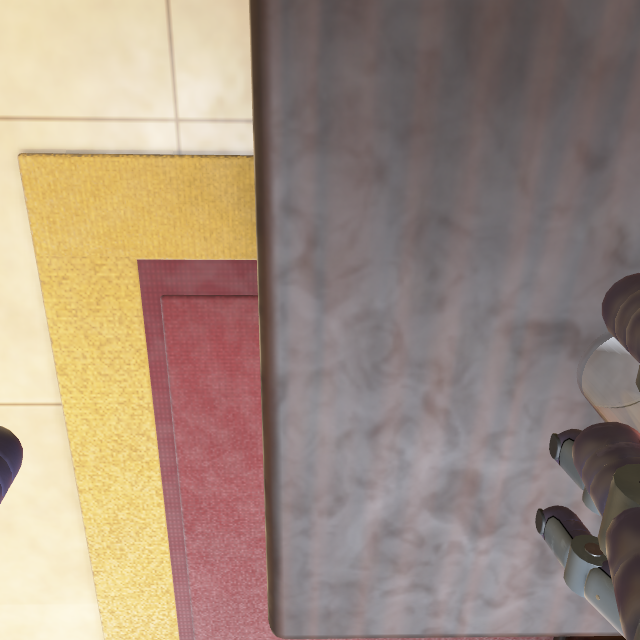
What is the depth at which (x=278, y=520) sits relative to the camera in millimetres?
414

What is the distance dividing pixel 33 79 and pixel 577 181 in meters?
0.828

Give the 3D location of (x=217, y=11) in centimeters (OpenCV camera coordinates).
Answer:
(-14.9, -44.7, 82.0)

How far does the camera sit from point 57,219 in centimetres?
91.1

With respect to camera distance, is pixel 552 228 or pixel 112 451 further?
pixel 112 451

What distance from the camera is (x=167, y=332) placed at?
0.984 meters

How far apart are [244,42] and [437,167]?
0.632 m

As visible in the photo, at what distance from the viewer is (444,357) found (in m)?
0.366

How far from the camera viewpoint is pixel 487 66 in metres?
0.303

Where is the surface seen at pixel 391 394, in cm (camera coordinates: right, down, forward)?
(4.8, 4.9, 37.6)

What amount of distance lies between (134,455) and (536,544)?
83.9 cm

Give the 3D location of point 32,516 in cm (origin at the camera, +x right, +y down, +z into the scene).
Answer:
(-58.3, 39.8, 114.6)

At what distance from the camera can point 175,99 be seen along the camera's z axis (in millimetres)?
862

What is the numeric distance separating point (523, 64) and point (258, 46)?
14.2 cm

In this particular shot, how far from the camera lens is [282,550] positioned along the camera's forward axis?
1.388 ft

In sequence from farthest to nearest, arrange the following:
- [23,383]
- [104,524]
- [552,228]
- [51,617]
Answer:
[51,617], [104,524], [23,383], [552,228]

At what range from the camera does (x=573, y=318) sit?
14.10 inches

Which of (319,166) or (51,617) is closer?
(319,166)

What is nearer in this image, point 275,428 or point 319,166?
point 319,166

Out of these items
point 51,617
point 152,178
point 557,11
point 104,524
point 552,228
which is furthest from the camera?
point 51,617

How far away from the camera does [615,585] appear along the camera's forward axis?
0.118 meters

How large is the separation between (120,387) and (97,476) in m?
0.206

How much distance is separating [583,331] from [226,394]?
2.500 ft
